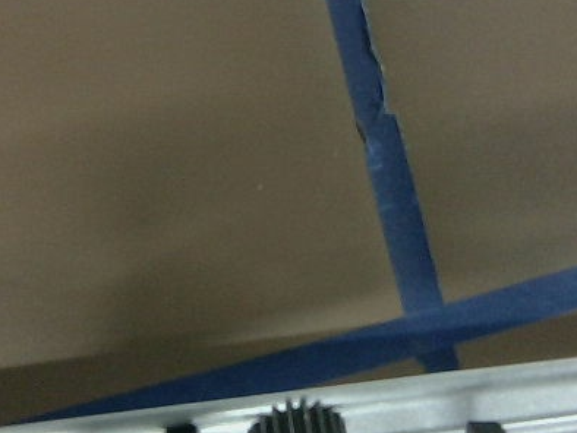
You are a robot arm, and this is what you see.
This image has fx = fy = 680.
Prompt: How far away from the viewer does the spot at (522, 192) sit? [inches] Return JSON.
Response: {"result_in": 6.6}

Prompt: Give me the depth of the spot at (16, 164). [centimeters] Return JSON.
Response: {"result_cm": 15.8}

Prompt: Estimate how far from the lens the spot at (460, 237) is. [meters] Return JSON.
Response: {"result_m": 0.166}

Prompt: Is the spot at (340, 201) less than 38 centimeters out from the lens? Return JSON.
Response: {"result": true}

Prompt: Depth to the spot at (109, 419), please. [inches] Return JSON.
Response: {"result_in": 5.6}

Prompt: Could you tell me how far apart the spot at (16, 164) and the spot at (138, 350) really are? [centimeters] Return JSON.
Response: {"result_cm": 5.2}

